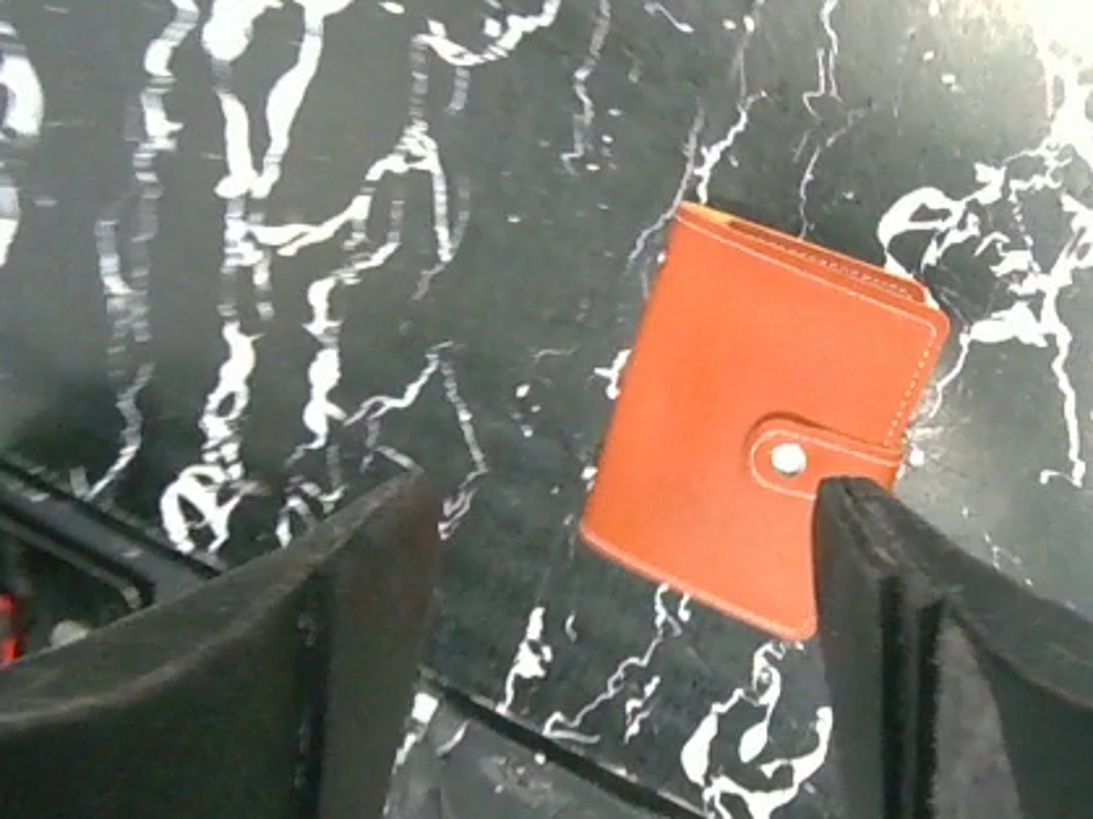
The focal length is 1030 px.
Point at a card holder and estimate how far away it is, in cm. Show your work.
Location: (778, 369)
Edges: (697, 595), (821, 248)
Span in pixels = sqrt((821 - 697)^2 + (595 - 248)^2) = 368 px
True span: about 10.6 cm
Depth = focal length * true span / span in pixels = 1030 * 10.6 / 368 = 29.7 cm
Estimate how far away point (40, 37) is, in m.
0.334
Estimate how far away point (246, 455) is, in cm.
35.4
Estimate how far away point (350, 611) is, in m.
0.102
